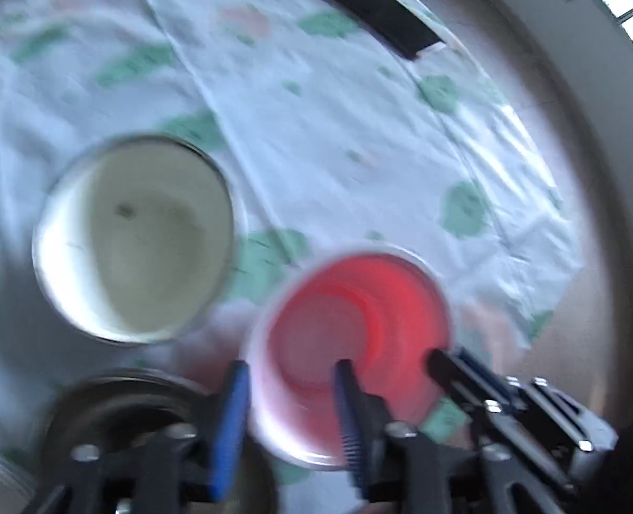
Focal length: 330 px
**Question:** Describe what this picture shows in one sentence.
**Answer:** A robot gripper reaches over a table with a patterned cloth, where a red container, a cream bowl and a dark round dish are set out.

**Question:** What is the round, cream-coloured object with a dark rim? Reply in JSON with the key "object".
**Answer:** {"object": "bowl"}

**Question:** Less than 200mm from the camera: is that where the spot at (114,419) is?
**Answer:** yes

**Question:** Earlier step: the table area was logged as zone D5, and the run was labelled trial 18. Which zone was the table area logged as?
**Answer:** Zone D5

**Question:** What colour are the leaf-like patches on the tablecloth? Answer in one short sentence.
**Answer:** The leaf-like patches are green.

